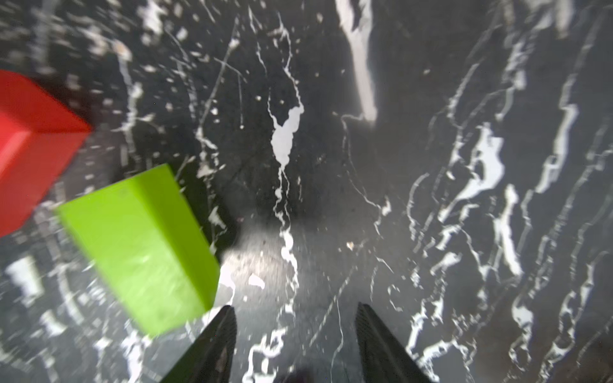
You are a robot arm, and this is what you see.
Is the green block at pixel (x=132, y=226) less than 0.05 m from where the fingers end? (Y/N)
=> N.
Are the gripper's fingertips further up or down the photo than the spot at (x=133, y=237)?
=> Down.
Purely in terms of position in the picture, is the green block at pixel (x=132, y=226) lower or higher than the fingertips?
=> Higher.
